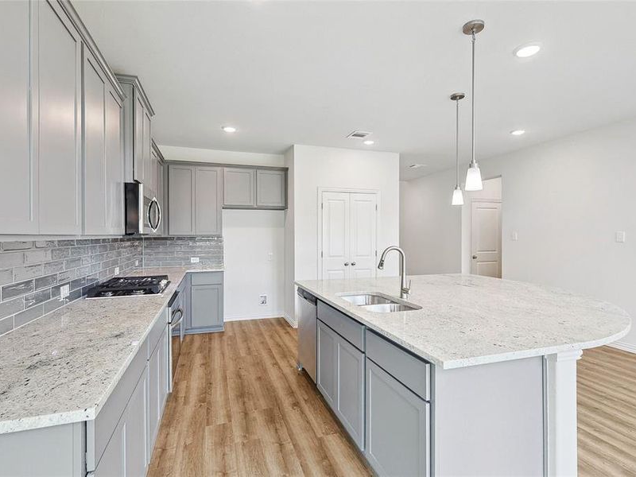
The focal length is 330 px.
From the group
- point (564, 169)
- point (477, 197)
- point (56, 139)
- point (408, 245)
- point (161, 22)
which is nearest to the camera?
point (56, 139)

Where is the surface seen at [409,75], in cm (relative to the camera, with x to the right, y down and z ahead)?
(73, -131, 262)

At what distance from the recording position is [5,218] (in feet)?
3.24

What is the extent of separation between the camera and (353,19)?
1.94 meters

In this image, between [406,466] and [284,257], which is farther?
[284,257]

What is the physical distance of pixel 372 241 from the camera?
5052 millimetres

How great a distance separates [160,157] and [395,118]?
2.93 meters

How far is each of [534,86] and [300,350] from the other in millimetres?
3140

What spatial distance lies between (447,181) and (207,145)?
14.7 feet

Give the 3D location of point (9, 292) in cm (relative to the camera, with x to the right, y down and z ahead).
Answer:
(-142, 25, 151)

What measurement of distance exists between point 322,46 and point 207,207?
2.99m

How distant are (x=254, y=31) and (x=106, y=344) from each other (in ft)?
6.35

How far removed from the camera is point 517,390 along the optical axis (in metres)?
1.37

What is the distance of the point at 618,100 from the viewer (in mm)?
3140

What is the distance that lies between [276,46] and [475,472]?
8.49 ft

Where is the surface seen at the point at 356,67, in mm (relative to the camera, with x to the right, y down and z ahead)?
(292, -1298, 2483)

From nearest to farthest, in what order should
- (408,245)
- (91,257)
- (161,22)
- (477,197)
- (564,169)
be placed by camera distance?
(161,22), (91,257), (564,169), (477,197), (408,245)

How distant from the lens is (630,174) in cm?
364

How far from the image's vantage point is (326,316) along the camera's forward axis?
2.40 m

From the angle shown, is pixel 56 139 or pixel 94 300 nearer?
pixel 56 139

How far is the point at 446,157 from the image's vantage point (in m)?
5.55

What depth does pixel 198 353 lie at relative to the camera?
12.1ft

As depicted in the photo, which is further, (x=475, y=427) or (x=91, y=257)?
(x=91, y=257)
